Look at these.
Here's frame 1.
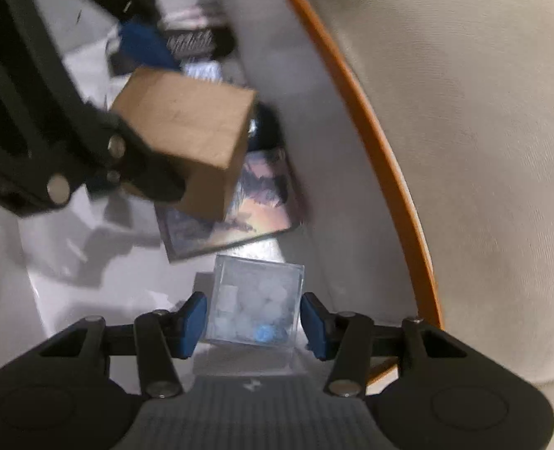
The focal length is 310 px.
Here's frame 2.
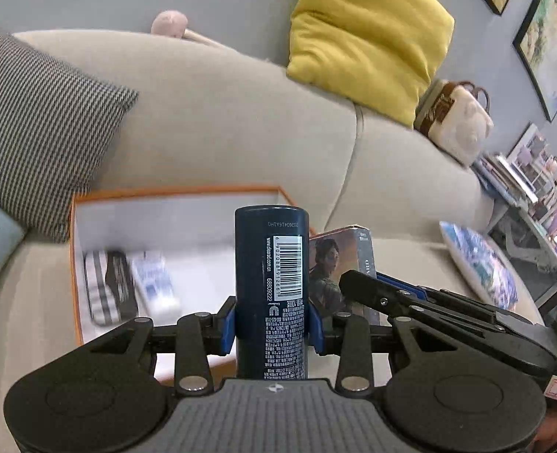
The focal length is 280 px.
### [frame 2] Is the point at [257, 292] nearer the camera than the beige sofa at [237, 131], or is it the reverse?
The point at [257, 292]

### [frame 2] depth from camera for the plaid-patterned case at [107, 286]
26.9 cm

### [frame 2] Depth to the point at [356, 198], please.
60.9 cm

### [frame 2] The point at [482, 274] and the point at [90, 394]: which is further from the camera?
The point at [482, 274]

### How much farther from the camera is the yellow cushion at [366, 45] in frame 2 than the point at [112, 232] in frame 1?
27.0 cm

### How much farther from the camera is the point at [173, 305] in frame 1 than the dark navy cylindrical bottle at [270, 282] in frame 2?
9.0 cm

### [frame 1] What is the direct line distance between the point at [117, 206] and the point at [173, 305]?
8.3 cm

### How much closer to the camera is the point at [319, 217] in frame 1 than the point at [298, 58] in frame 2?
25.1 cm

